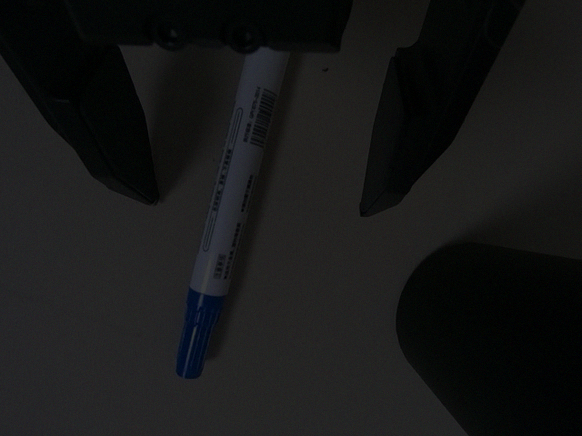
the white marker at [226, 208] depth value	126 millimetres
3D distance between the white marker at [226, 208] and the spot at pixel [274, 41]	75 millimetres
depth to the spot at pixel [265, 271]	142 millimetres
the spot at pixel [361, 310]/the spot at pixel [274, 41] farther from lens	The spot at pixel [361, 310]
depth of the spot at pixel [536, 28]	153 millimetres
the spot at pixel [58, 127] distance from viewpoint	80 millimetres
